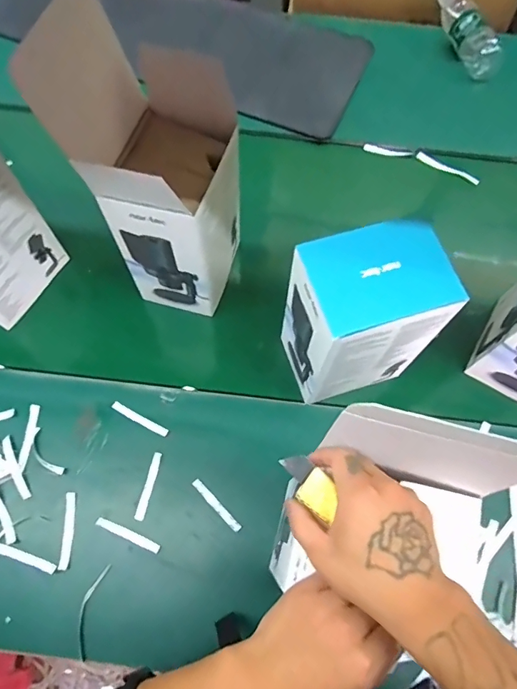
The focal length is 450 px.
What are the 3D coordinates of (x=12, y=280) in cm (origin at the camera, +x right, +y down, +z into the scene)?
(-35.1, -8.9, 64.1)

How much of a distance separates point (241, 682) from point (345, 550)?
0.12 metres

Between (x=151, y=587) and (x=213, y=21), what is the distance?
109.7 centimetres

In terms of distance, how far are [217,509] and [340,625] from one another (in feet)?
0.99

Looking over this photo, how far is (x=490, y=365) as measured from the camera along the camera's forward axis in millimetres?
613

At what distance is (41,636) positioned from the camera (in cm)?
51.7

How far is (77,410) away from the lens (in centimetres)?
62.3

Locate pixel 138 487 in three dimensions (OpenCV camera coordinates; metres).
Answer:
(-0.161, 0.192, 0.586)

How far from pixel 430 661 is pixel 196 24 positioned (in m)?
1.16

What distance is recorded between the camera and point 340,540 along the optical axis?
0.30m

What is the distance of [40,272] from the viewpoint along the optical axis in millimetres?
683

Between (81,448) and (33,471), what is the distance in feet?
0.22

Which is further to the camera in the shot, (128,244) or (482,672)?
(128,244)

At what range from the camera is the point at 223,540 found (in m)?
0.56

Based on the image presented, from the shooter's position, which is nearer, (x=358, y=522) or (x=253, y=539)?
(x=358, y=522)

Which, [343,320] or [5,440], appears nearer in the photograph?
[343,320]

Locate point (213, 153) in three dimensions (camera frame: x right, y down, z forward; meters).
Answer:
(-0.055, -0.230, 0.556)

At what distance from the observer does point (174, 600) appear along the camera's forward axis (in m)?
0.53

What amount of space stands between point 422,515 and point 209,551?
0.33 metres

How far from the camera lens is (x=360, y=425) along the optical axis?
0.980 ft

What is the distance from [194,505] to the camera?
0.58m

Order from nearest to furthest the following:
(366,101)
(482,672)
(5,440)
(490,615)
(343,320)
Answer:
(482,672)
(343,320)
(490,615)
(5,440)
(366,101)

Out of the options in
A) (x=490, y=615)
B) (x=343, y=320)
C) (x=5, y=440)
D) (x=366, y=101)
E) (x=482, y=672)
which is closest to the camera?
(x=482, y=672)
